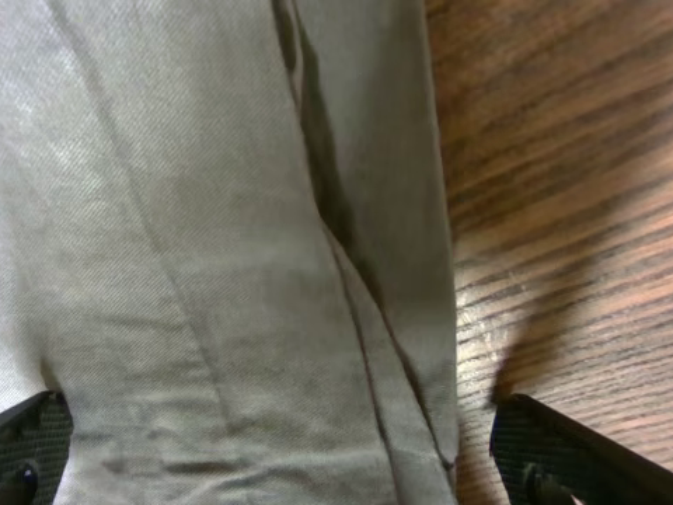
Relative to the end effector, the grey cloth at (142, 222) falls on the left.
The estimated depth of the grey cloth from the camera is eight centimetres.
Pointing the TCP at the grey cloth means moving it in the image up.
